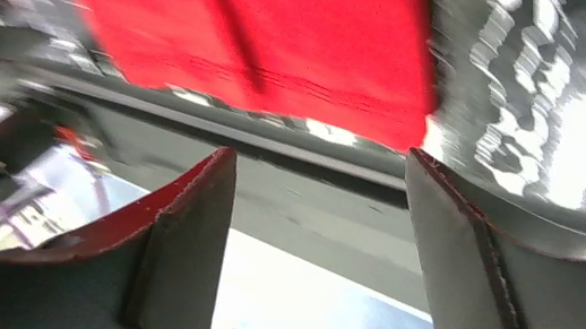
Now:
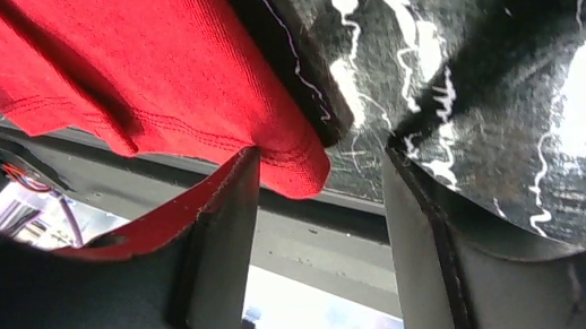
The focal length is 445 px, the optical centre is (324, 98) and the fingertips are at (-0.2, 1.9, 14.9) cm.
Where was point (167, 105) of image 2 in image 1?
[303, 66]
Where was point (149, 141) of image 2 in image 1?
[266, 102]
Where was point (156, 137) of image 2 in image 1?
[275, 97]
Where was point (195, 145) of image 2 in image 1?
[315, 104]
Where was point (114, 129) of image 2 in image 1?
[244, 86]
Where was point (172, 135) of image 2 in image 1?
[293, 94]
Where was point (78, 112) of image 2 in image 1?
[204, 69]
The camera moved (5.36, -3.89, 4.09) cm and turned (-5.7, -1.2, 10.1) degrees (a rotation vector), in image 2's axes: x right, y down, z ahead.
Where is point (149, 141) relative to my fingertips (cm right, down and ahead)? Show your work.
In image 1: (266, 102)
Lens distortion: small
Corrected for the turn = (266, 102) rotated by (5.7, 1.2, -10.1) degrees = (273, 67)
Shift in x = 273 - 149 = 124 px
Pixels from centre = 273 - 324 = -51 px
Depth = (focal length * move right - pixels from centre * move ahead) / shift = (445 * 5.36 - (-51) * 4.09) / 124 = (2385.2 - (-208.59)) / 124 = 2593.79 / 124 = 20.9 cm
Right of the camera = (x - centre x) * depth / focal length = (149 - 324) * 20.9 / 445 = -8.2 cm
Down from the camera = (y - centre y) * depth / focal length = (141 - 98) * 20.9 / 445 = 2.0 cm
From the fingertips = (right, down, depth) - fingertips = (-8.2, 2.0, 20.9) - (-0.2, 1.9, 14.9) = (-8.0, 0.1, 6.0) cm
Between the fingers? no
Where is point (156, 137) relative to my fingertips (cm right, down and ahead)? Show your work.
In image 1: (275, 97)
Lens distortion: small
Corrected for the turn = (275, 97) rotated by (5.7, 1.2, -10.1) degrees = (281, 61)
Shift in x = 281 - 156 = 125 px
Pixels from centre = 281 - 324 = -43 px
Depth = (focal length * move right - pixels from centre * move ahead) / shift = (445 * 5.36 - (-43) * 4.09) / 125 = (2385.2 - (-175.87)) / 125 = 2561.07 / 125 = 20.5 cm
Right of the camera = (x - centre x) * depth / focal length = (156 - 324) * 20.5 / 445 = -7.7 cm
Down from the camera = (y - centre y) * depth / focal length = (137 - 98) * 20.5 / 445 = 1.8 cm
From the fingertips = (right, down, depth) - fingertips = (-7.7, 1.8, 20.5) - (-0.2, 1.9, 14.9) = (-7.5, -0.1, 5.6) cm
Between the fingers? no
